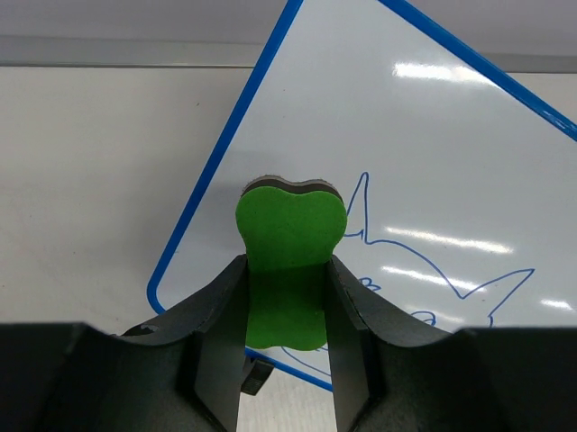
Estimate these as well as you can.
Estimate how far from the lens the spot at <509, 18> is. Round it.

Close to 35 centimetres.

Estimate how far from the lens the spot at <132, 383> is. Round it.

Close to 5 centimetres.

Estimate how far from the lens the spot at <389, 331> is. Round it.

Close to 7 centimetres.

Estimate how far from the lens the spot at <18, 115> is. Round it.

Close to 24 centimetres.

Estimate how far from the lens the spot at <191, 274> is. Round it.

Close to 21 centimetres.

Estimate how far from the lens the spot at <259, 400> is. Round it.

Close to 25 centimetres.

